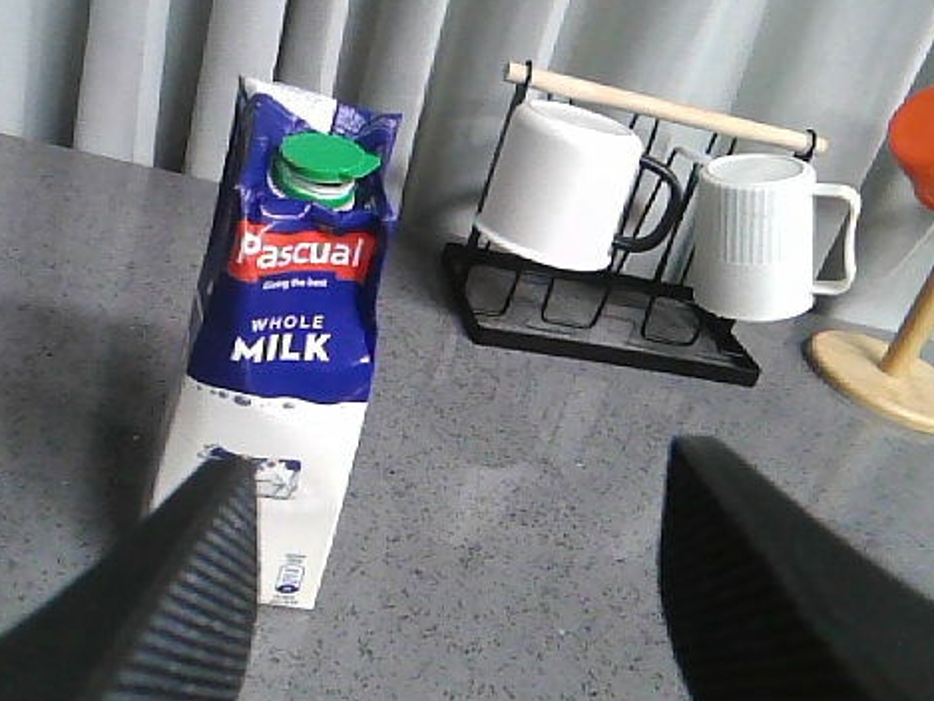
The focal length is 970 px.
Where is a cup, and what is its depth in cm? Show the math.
Location: (755, 200)
Opposite edges: (768, 319), (779, 156)
Size in the image = sqrt((779 - 768)**2 + (319 - 156)**2) = 163 px
Physical size ~ 11.4 cm
Depth = focal length * physical size / size in the image = 970 * 11.4 / 163 = 67.8 cm
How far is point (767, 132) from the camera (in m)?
0.707
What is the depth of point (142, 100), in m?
0.755
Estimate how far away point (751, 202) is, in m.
0.649
